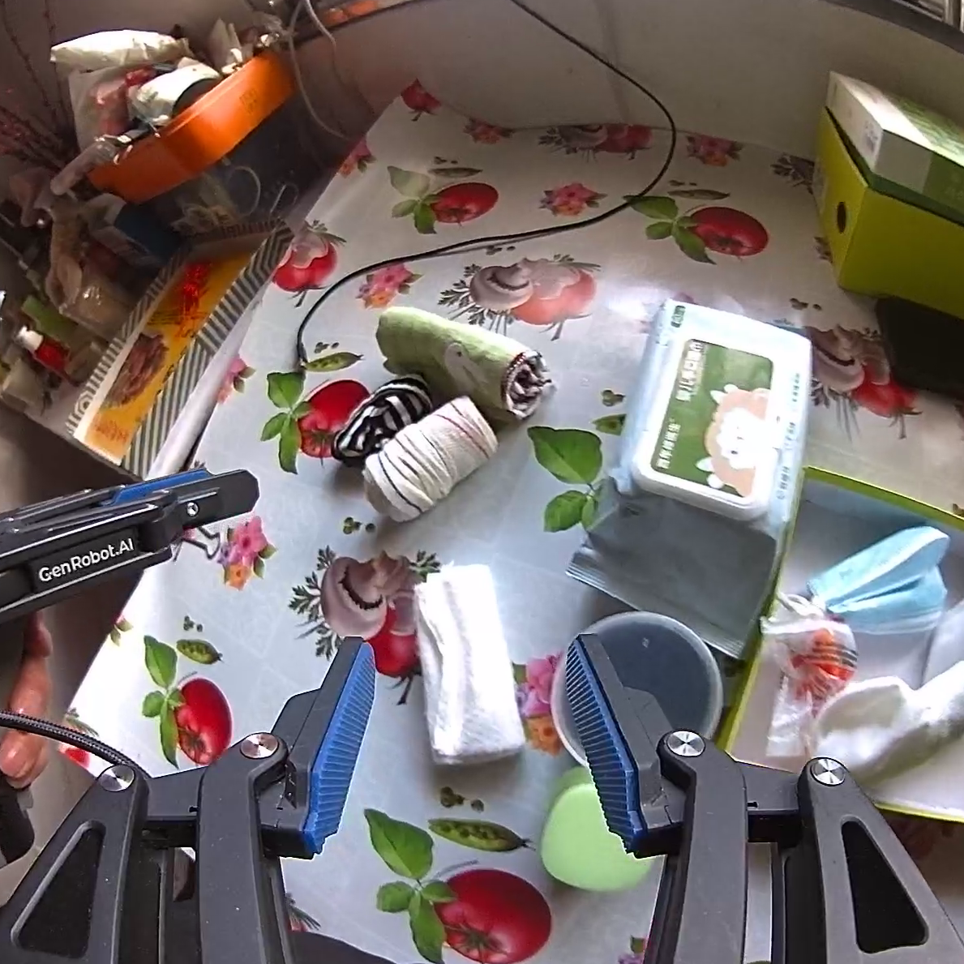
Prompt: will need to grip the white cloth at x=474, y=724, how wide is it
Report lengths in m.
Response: 0.046

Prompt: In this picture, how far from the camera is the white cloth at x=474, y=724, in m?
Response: 0.237

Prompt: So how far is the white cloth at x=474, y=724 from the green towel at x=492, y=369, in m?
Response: 0.189

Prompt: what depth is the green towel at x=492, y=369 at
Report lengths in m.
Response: 0.268

